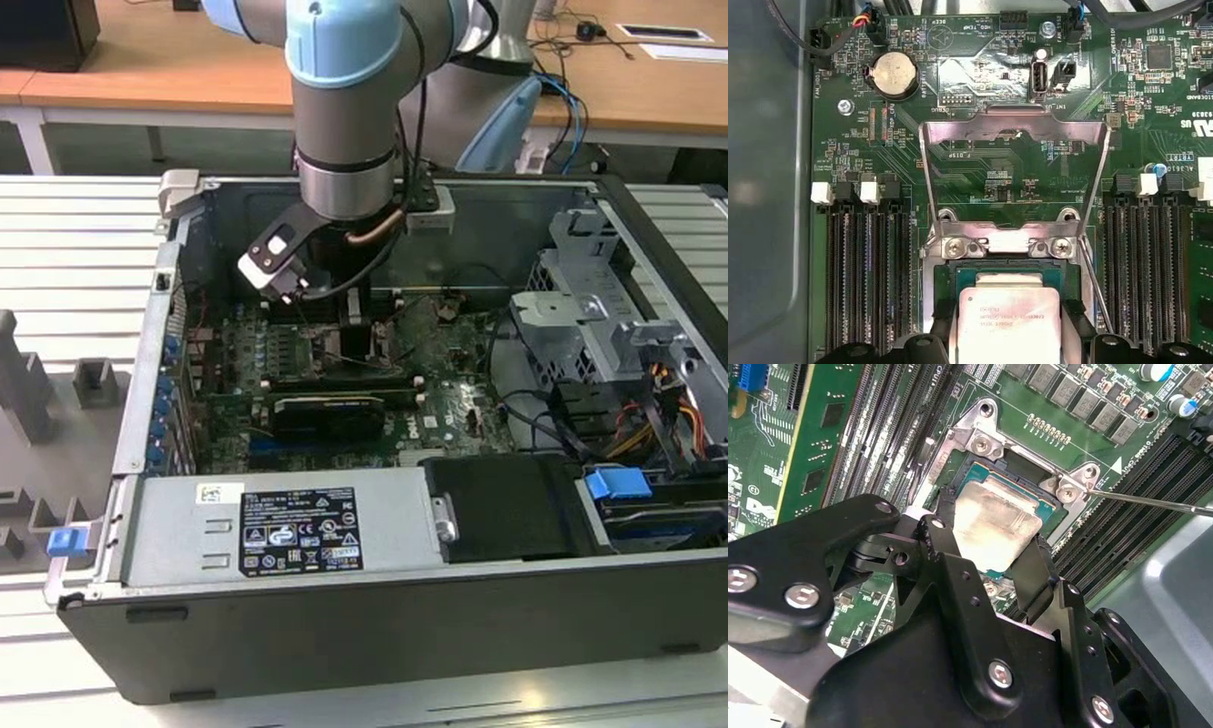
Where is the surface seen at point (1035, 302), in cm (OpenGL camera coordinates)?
(2.7, -5.0, -15.0)

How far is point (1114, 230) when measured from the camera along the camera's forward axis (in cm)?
15.8

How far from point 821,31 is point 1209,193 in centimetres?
17.9

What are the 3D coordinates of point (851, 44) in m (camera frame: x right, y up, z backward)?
(-0.056, 0.065, -0.172)

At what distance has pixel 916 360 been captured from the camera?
0.099 m

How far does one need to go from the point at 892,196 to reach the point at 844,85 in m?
0.062

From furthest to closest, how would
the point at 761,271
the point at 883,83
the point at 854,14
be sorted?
1. the point at 854,14
2. the point at 883,83
3. the point at 761,271

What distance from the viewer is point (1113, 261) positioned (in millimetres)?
158

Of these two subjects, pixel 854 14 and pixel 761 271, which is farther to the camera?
pixel 854 14

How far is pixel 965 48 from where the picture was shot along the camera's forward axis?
16.8cm

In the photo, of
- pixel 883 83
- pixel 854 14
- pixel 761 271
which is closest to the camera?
pixel 761 271

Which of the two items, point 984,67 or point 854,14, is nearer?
point 984,67

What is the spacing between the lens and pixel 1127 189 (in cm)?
14.5

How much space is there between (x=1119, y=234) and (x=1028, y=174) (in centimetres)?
4.8

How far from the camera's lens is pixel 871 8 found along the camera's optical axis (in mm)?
154

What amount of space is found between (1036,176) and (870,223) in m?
0.077

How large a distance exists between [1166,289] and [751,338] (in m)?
0.166

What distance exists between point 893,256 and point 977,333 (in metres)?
0.050

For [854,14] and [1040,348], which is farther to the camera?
[854,14]

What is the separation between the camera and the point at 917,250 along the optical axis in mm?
164

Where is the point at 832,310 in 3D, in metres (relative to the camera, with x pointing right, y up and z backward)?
(-0.062, -0.058, -0.165)

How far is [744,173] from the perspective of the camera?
0.427 ft

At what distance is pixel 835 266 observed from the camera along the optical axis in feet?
0.542
